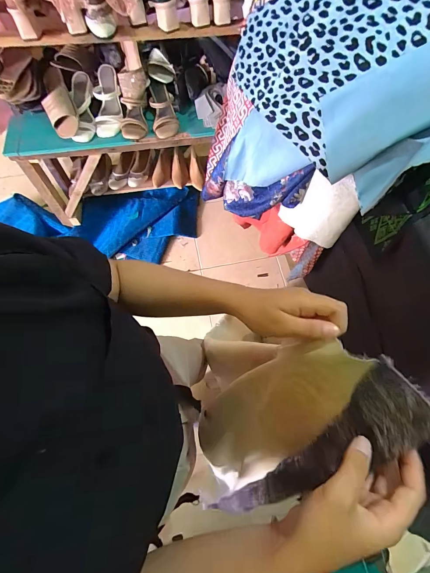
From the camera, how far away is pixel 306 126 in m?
0.577

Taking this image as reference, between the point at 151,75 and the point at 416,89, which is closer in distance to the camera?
the point at 416,89

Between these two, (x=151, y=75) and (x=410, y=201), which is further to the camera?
(x=151, y=75)

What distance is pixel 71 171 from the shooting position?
1.491m

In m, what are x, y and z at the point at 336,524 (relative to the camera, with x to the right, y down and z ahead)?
(0.094, 0.182, 0.218)

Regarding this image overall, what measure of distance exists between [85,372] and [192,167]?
113.0cm

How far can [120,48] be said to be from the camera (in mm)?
932

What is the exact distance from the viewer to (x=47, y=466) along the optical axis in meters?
0.400

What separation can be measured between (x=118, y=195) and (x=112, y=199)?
3.6cm

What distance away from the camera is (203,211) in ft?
5.026

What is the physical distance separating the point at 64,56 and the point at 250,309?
1169 millimetres

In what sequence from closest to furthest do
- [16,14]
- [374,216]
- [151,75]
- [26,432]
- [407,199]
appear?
1. [26,432]
2. [407,199]
3. [374,216]
4. [16,14]
5. [151,75]

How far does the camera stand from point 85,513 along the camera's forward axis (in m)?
0.384

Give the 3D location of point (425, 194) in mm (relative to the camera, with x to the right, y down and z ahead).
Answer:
(407, -178, 524)

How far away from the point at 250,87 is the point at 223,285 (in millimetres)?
580

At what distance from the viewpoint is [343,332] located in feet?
0.897

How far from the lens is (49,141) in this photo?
0.992 meters

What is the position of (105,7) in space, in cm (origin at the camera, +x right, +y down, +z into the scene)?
(-29.0, -74.6, 74.0)

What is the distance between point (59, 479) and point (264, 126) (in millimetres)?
739

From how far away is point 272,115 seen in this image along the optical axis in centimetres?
60.6

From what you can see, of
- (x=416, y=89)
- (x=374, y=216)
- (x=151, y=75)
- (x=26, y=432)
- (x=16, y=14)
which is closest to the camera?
(x=26, y=432)

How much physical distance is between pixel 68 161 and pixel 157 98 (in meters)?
0.713
